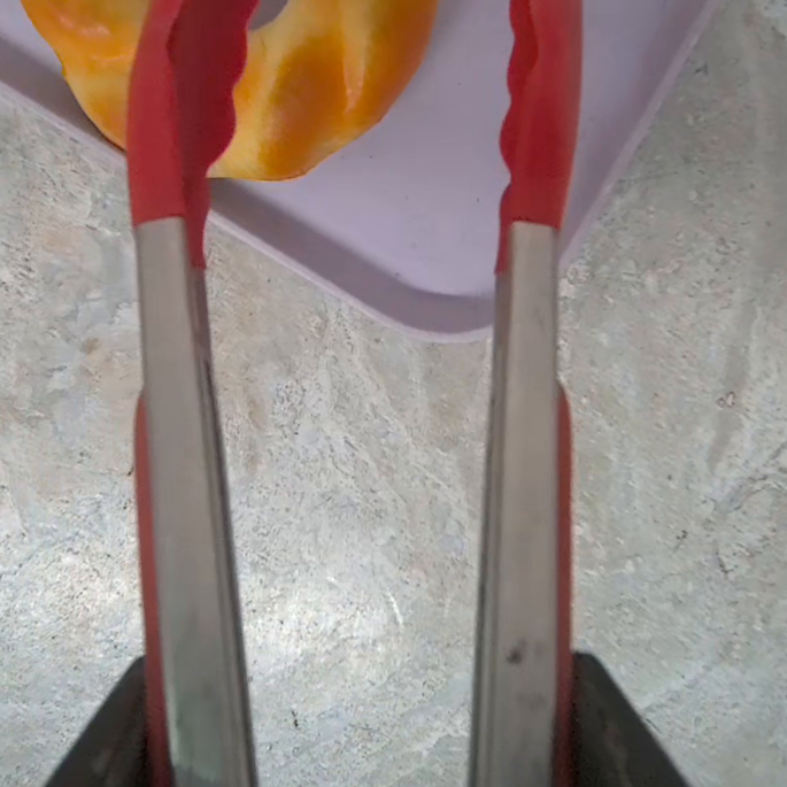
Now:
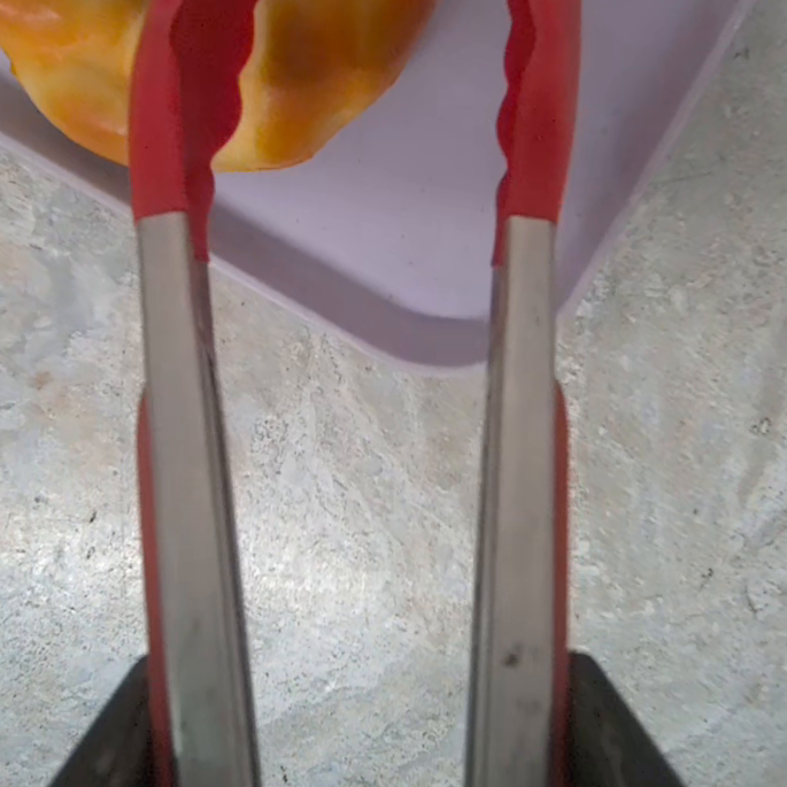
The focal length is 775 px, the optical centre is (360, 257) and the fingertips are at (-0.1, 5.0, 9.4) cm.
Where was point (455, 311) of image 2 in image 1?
[453, 289]
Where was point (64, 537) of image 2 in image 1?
[104, 489]
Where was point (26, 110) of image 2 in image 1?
[77, 110]
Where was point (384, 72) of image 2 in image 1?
[376, 110]
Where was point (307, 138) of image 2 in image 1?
[305, 156]
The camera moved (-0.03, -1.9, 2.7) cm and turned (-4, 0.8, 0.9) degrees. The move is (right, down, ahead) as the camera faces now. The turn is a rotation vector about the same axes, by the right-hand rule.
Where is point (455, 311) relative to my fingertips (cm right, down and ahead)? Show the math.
In image 1: (453, 289)
Lens distortion: small
Without the rotation = (453, 289) rotated by (4, -0.8, -0.9) degrees = (442, 233)
Parallax in y = 233 - 311 = -78 px
Pixels from centre = 233 - 257 = -24 px
Depth = (focal length * move down - pixels from centre * move ahead) / parallax = (775 * (-1.9) - (-24) * 2.7) / (-78) = (-1472.5 - (-64.8)) / (-78) = -1407.7 / (-78) = 18.0 cm
Right of the camera = (x - centre x) * depth / focal length = (455 - 360) * 18.0 / 775 = 2.2 cm
Down from the camera = (y - centre y) * depth / focal length = (311 - 257) * 18.0 / 775 = 1.3 cm
Offset = (right, down, depth) - fingertips = (2.2, 1.3, 18.0) - (-0.1, 5.0, 9.4) = (2.3, -3.7, 8.6) cm
Between the fingers? no
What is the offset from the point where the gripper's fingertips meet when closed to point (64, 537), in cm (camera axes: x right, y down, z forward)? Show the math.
In image 1: (104, 489)
Lens distortion: small
Without the rotation = (104, 489) rotated by (4, -0.8, -0.9) degrees = (100, 436)
Parallax in y = 436 - 537 = -101 px
Pixels from centre = 436 - 257 = 179 px
Depth = (focal length * move down - pixels from centre * move ahead) / parallax = (775 * (-1.9) - 179 * 2.7) / (-101) = (-1472.5 - 483.3) / (-101) = -1955.8 / (-101) = 19.4 cm
Right of the camera ~ -7.3 cm
Down from the camera ~ 6.4 cm
Offset = (right, down, depth) - fingertips = (-7.3, 6.4, 19.4) - (-0.1, 5.0, 9.4) = (-7.2, 1.4, 10.0) cm
Between the fingers? no
